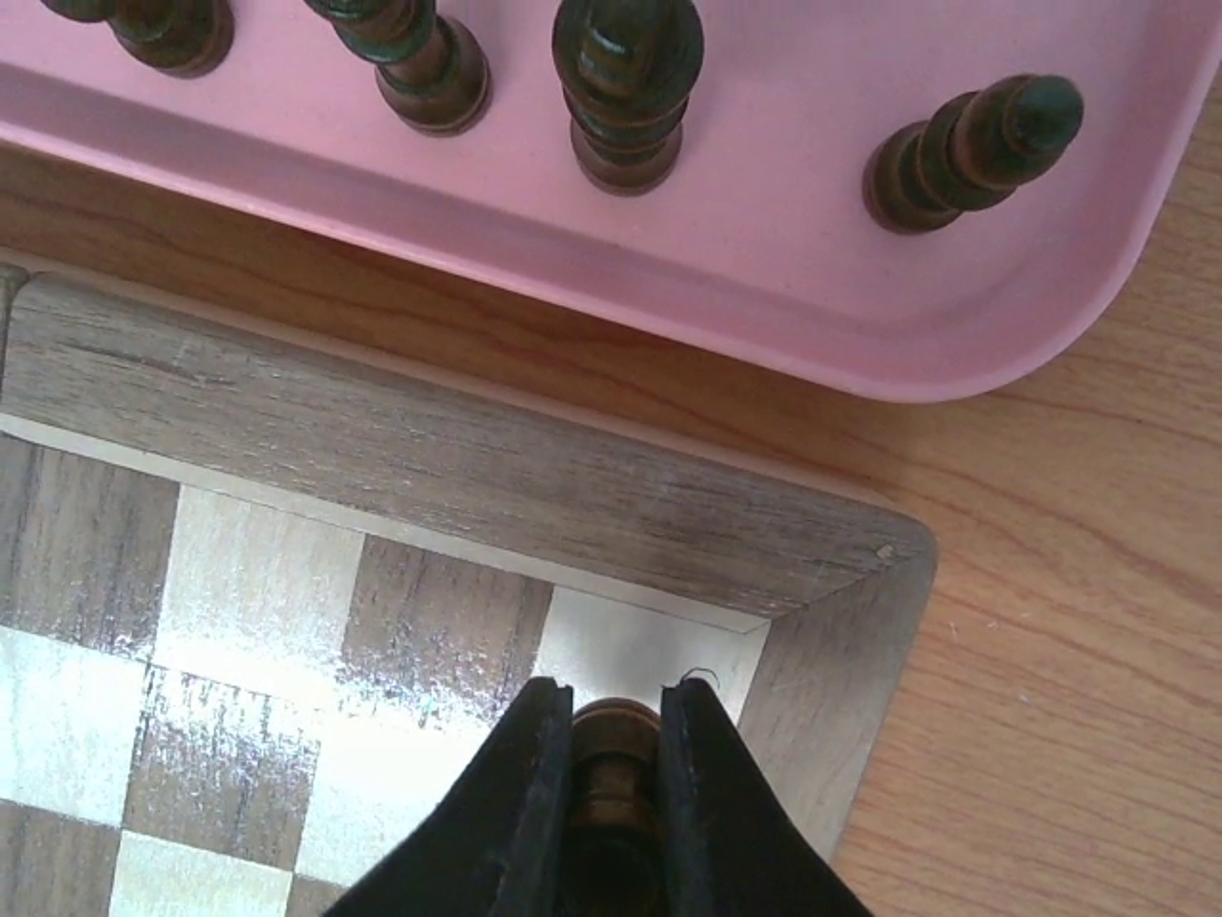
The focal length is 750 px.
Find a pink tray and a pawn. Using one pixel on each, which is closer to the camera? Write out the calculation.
Pink tray: at (753, 258), depth ≈ 12.6 cm
Pawn: at (990, 142), depth ≈ 8.8 cm
Comparison: 8.8 < 12.6
Answer: pawn
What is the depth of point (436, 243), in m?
0.12
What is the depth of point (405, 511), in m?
0.11
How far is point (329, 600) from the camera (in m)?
0.12
